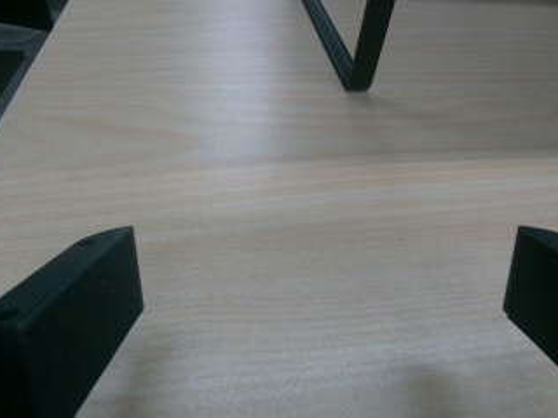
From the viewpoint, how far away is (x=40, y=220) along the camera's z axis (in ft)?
0.536

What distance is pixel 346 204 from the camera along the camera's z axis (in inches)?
7.26

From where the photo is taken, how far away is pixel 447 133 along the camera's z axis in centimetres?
23.0

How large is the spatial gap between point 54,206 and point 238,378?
0.365ft

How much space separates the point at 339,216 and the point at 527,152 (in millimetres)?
136

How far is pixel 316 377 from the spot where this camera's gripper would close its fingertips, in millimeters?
53

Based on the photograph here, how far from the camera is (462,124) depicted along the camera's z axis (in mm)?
238

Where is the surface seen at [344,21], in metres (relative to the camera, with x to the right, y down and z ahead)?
(0.056, -0.159, 0.319)

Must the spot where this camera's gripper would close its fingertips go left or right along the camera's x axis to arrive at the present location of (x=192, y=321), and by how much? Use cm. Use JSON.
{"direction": "left", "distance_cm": 4.5}

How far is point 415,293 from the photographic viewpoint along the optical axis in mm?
155

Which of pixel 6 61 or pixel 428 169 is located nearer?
pixel 428 169

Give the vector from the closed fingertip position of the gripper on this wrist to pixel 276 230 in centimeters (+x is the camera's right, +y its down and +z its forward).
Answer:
(-1.4, 0.2, 5.7)

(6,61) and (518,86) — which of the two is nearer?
(518,86)

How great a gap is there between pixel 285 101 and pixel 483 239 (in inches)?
5.41

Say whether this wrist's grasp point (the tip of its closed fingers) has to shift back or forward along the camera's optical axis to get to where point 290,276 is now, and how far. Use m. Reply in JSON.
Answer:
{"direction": "forward", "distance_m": 0.043}

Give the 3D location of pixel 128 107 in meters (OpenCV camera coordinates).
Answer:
(-0.087, -0.059, 0.220)

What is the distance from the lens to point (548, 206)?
19.5 centimetres

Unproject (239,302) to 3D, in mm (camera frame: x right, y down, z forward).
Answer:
(-15, 36, 146)

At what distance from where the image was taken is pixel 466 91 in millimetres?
264

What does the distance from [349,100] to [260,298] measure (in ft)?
0.499

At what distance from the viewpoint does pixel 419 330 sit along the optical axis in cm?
14.4

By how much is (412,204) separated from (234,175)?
0.090 m

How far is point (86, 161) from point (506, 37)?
35.2 cm

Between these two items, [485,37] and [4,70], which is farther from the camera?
[4,70]

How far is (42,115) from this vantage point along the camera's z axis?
0.684ft

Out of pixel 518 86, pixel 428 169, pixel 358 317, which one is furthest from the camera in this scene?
pixel 518 86

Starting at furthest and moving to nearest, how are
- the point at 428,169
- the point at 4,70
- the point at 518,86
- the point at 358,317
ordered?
the point at 4,70, the point at 518,86, the point at 428,169, the point at 358,317
